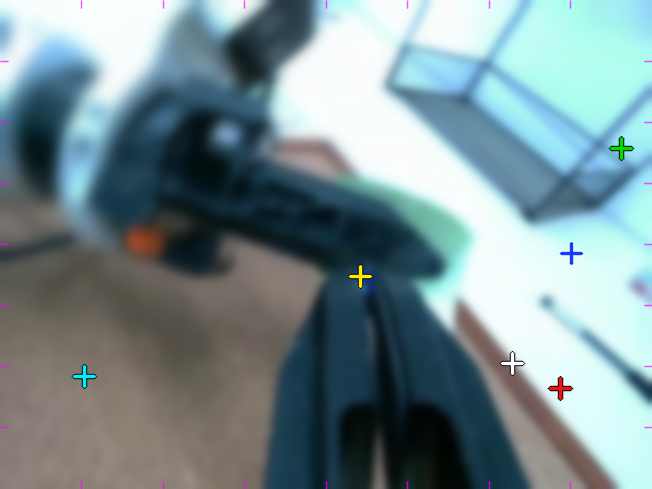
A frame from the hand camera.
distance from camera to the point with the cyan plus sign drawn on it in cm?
16.6 cm.
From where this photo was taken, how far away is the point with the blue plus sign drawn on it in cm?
43.0 cm.
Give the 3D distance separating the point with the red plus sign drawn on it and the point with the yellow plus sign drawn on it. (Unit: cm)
26.3 cm.
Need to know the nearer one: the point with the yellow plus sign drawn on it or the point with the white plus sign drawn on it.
The point with the yellow plus sign drawn on it.
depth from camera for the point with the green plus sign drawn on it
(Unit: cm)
51.9 cm.
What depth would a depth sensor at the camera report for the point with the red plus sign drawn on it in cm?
27.9 cm.
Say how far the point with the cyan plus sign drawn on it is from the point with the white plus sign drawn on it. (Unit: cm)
24.6 cm.
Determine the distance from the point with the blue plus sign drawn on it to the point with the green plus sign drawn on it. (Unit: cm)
20.6 cm.
